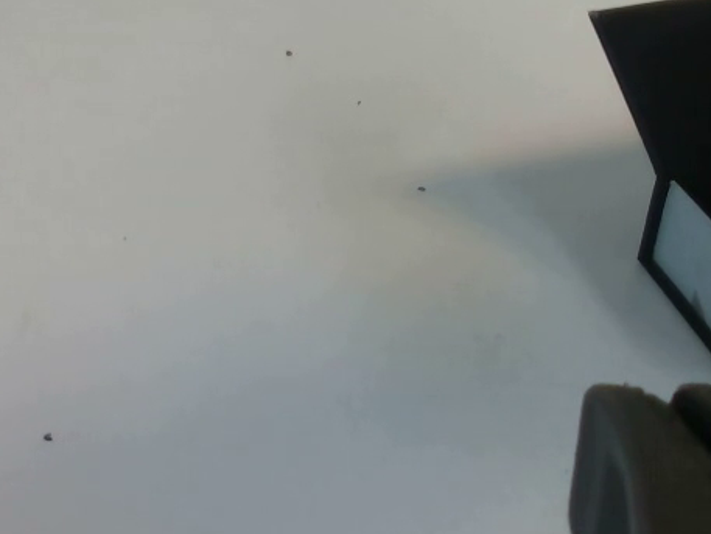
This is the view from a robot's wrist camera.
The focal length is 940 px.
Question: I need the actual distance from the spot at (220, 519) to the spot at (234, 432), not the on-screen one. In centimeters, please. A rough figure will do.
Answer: 3 centimeters

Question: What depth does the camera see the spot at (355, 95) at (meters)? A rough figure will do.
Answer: 0.45 meters

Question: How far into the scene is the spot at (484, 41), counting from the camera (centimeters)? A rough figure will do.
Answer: 48 centimeters

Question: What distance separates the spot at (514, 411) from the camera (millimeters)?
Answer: 309 millimeters

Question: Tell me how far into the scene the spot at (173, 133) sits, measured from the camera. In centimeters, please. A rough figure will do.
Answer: 44 centimeters

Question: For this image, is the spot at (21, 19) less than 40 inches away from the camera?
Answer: yes

